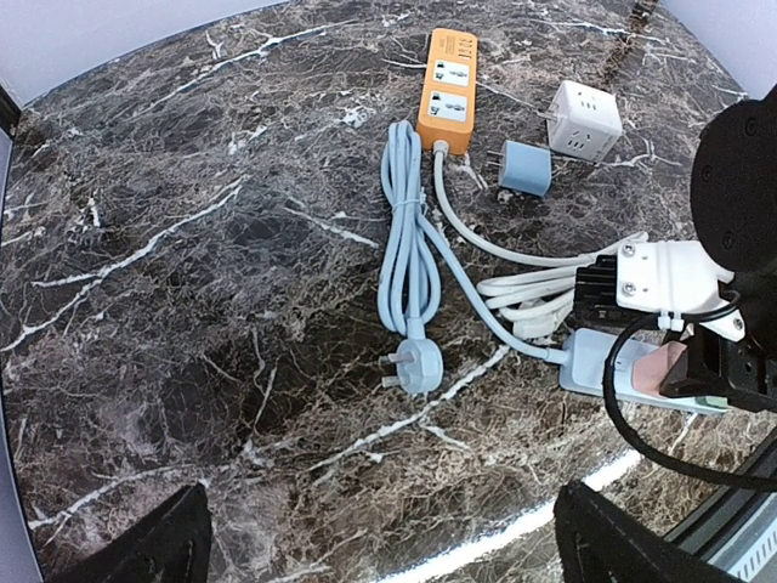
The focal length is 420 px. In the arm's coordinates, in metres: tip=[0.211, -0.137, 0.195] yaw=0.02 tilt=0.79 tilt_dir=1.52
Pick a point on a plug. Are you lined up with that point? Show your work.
Plug: pixel (417, 358)
Going straight down, the gripper lands at: (367, 471)
Offset right in the picture ≈ 0.030 m
Offset up in the picture ≈ 0.072 m
Picture right, in the arm's axes = (cos(yaw), sin(yaw)) = (cos(0.02), sin(0.02)) = (1.000, 0.020)
Picture up, in the arm's axes = (-sin(yaw), cos(yaw)) = (-0.020, 1.000)
Move = offset right × picture right + offset up × picture up = 0.030 × (1.000, 0.020) + 0.072 × (-0.020, 1.000) = (0.029, 0.073) m
Target = tip + move = (0.211, -0.137) + (0.029, 0.073) = (0.240, -0.064) m
Length of the move = √(0.029² + 0.073²) = 0.079 m
Lined up (within 0.02 m)? 0.079 ≥ 0.02, so no
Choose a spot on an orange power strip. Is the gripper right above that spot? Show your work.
Orange power strip: pixel (446, 115)
Going straight down, the gripper lands at: (367, 471)
Offset right in the picture ≈ 0.068 m
Offset up in the picture ≈ 0.284 m
Picture right, in the arm's axes = (cos(yaw), sin(yaw)) = (cos(0.02), sin(0.02)) = (1.000, 0.020)
Picture up, in the arm's axes = (-sin(yaw), cos(yaw)) = (-0.020, 1.000)
Move = offset right × picture right + offset up × picture up = 0.068 × (1.000, 0.020) + 0.284 × (-0.020, 1.000) = (0.062, 0.285) m
Target = tip + move = (0.211, -0.137) + (0.062, 0.285) = (0.273, 0.148) m
Length of the move = √(0.062² + 0.285²) = 0.292 m
Lined up (within 0.02 m)? 0.292 ≥ 0.02, so no
